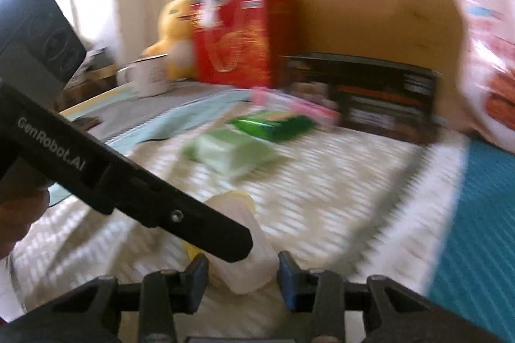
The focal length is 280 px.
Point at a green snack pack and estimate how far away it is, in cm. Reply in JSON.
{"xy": [268, 125], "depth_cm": 29.5}
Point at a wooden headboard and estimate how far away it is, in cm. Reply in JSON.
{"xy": [382, 2], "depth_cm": 36.5}
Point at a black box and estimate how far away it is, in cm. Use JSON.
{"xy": [380, 97], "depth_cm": 28.2}
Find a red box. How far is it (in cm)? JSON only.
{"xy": [240, 52], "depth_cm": 51.4}
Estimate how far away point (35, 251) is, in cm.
18.7
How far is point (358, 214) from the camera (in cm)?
18.7
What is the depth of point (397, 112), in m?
0.28
